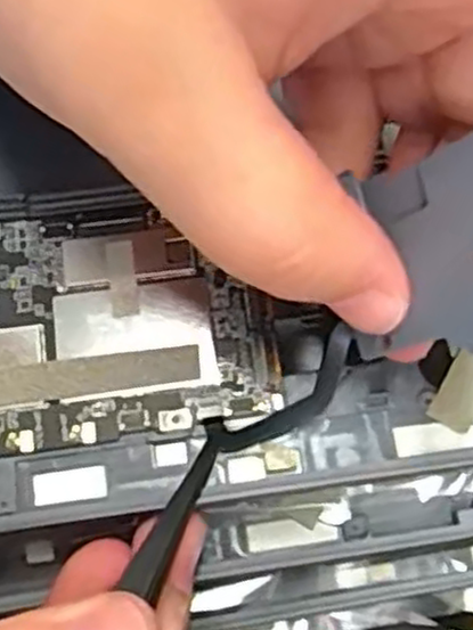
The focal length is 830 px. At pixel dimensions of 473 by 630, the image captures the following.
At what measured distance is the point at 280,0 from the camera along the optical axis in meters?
0.096

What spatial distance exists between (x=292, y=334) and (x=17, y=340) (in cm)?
5.2

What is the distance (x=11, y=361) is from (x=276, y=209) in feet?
0.231

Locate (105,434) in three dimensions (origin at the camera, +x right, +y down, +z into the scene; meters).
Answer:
(-0.024, 0.022, 0.154)

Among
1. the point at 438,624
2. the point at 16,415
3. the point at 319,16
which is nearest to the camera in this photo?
the point at 319,16

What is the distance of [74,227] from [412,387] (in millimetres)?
72

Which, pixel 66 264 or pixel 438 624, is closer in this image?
pixel 66 264

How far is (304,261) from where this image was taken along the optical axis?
0.374ft

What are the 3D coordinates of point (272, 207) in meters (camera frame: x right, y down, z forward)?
(0.005, -0.014, 0.108)

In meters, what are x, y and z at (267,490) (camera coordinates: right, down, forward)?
(0.005, 0.030, 0.147)

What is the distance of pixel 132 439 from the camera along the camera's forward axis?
154mm

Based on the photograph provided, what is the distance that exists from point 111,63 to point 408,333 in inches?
2.49

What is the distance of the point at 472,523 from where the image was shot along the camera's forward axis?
167 mm

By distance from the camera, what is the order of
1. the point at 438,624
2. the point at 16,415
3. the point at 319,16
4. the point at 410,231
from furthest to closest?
1. the point at 438,624
2. the point at 16,415
3. the point at 410,231
4. the point at 319,16

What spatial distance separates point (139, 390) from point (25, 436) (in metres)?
0.022

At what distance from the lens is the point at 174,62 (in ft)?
0.320

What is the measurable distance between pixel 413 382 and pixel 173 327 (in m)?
0.046

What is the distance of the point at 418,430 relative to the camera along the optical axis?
0.156 m

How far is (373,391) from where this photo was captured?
157 millimetres

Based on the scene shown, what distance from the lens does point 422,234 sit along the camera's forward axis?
0.126 metres

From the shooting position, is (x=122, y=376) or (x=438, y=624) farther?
(x=438, y=624)

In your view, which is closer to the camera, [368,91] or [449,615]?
[368,91]

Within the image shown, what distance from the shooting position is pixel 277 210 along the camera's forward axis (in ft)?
0.357
